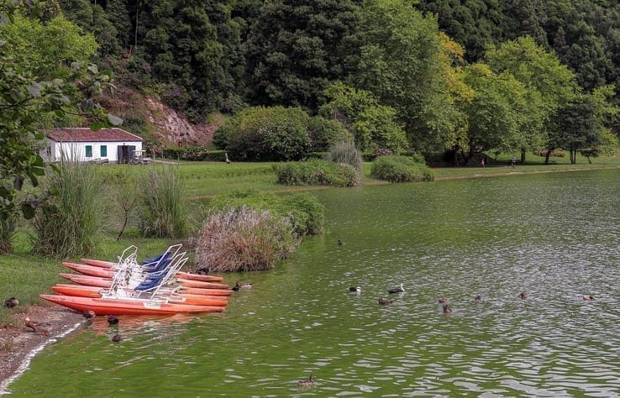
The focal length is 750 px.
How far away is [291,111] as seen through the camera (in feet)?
234

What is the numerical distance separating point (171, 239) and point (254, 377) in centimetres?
1528

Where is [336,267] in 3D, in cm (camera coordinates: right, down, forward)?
(82, 213, 2344)

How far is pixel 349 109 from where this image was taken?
239 feet

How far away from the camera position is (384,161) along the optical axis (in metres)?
61.7

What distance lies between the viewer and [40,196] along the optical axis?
29.1 feet

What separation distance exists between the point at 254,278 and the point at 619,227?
17.7 m

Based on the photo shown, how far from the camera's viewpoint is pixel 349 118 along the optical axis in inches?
2872

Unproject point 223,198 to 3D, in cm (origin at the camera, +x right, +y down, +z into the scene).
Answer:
(-317, -2, 2744)

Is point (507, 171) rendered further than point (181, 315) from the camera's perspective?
Yes

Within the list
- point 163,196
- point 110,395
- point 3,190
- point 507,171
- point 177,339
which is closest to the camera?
point 3,190

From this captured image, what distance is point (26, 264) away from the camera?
65.8 feet

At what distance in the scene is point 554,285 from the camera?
20.3 meters

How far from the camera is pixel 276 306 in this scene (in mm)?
18188

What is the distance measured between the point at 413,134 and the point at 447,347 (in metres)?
63.3

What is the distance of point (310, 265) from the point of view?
939 inches

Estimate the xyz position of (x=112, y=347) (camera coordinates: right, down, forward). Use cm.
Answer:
(-382, 286, 1453)

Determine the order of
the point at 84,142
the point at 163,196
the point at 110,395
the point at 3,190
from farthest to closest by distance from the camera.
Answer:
the point at 84,142
the point at 163,196
the point at 110,395
the point at 3,190

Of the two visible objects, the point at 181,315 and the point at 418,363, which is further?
the point at 181,315

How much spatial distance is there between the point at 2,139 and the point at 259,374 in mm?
6145

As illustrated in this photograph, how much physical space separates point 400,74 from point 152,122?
26213 mm

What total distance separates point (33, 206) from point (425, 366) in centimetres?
764

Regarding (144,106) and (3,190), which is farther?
(144,106)
